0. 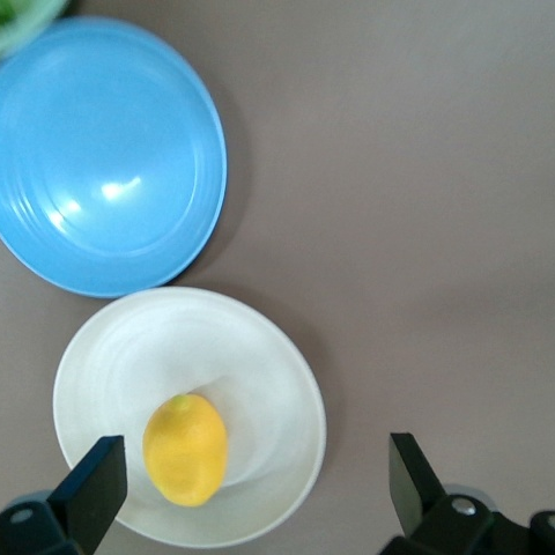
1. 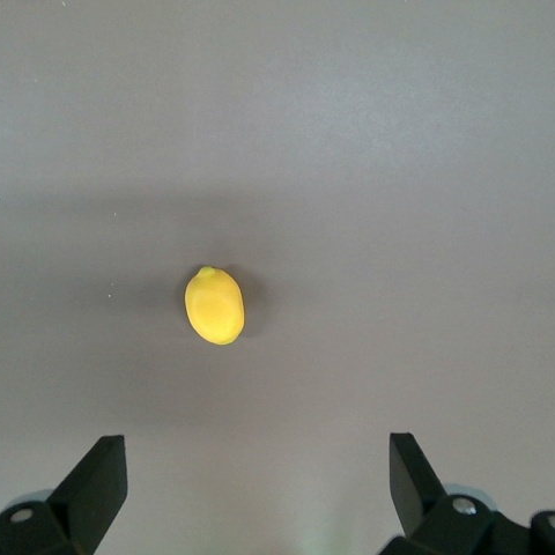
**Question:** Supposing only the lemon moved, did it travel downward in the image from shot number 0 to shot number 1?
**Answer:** no

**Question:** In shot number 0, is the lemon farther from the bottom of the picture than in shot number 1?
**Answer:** no

